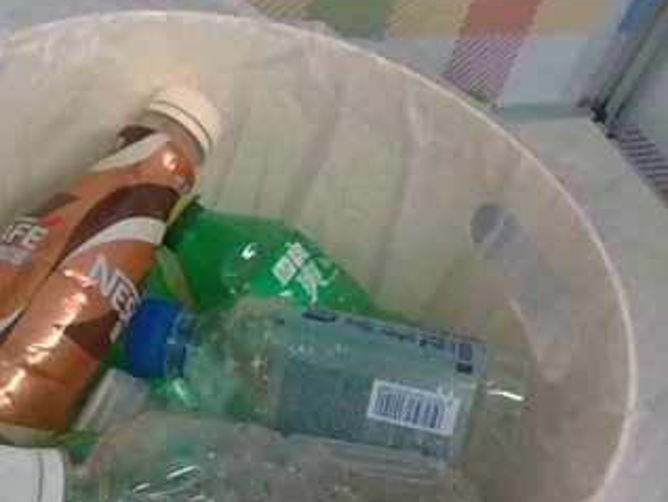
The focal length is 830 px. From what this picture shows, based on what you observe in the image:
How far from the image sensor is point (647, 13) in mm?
944

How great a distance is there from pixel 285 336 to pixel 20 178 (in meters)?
0.136

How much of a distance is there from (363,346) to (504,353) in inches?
2.92

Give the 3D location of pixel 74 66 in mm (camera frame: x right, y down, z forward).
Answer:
(-105, -74, 344)

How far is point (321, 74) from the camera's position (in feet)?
1.239

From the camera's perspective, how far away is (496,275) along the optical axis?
0.362 metres

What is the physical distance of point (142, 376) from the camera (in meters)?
0.334

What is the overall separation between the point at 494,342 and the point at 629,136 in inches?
28.89

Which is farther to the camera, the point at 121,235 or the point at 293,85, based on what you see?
the point at 293,85

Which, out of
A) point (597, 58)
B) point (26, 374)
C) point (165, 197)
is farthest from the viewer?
point (597, 58)

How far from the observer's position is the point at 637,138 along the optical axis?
101.2 cm

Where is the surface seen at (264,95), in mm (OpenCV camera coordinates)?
(-32, -70, 387)

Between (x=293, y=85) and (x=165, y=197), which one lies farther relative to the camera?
(x=293, y=85)

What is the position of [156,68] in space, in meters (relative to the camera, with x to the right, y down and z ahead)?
(-0.076, -0.078, 0.366)

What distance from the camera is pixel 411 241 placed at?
1.315ft

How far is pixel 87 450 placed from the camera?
0.862 feet

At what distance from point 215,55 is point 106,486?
8.36 inches

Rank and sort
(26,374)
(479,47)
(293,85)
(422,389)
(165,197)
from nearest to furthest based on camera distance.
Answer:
(26,374) < (422,389) < (165,197) < (293,85) < (479,47)

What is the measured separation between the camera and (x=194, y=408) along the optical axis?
1.082 feet

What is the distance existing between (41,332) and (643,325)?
23.59 inches

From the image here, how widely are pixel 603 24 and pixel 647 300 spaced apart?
13.33 inches

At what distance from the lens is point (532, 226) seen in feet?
1.111

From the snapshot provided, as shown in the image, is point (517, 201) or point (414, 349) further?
point (517, 201)
